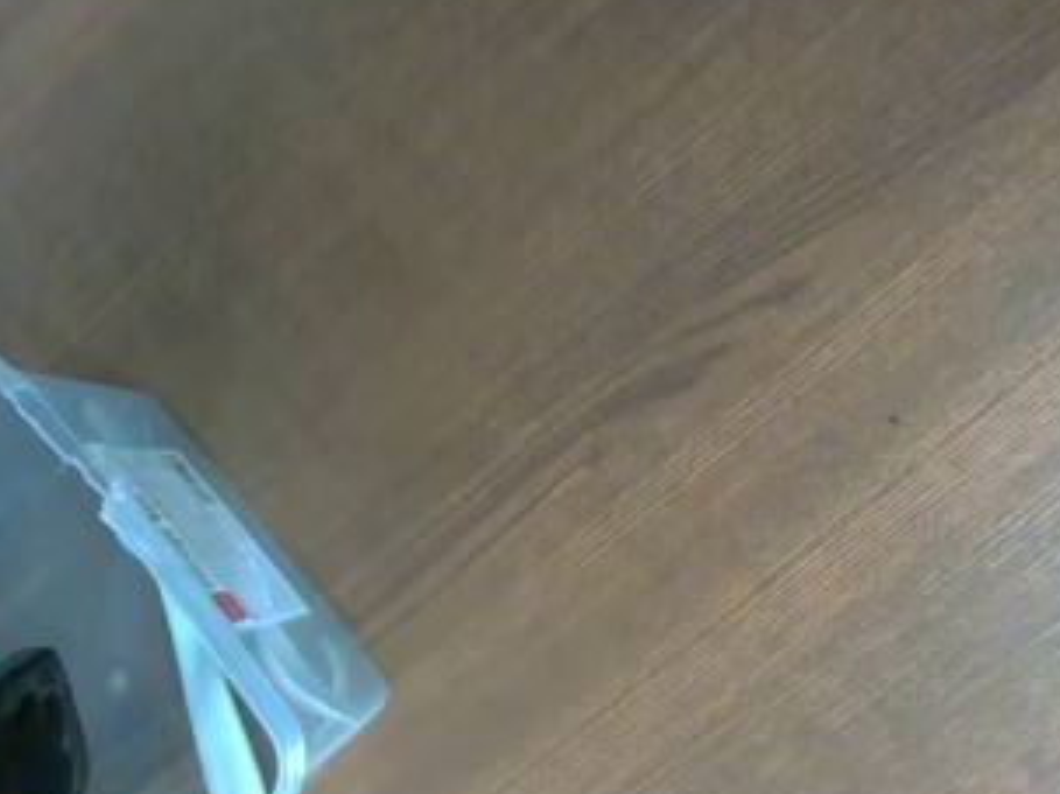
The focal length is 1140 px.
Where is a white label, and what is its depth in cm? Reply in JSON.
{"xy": [211, 543], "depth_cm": 38.3}
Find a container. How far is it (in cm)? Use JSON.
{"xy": [19, 480], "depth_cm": 45.5}
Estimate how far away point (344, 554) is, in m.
0.44
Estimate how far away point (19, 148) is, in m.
0.48
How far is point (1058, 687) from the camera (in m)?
0.38
